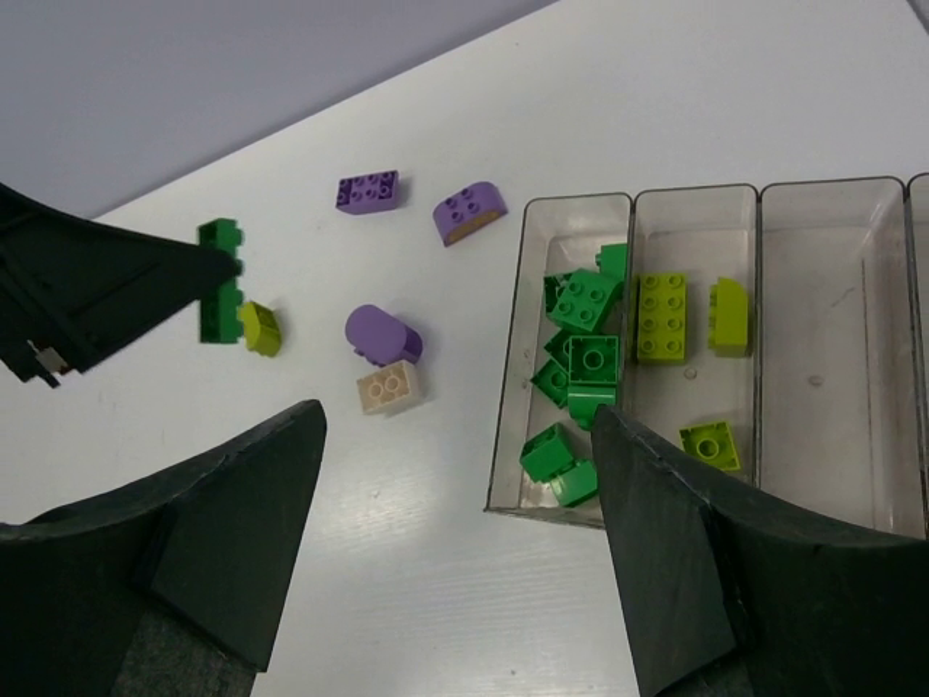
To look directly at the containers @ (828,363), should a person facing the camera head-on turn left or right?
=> left
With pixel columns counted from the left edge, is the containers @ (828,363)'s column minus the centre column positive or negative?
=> positive
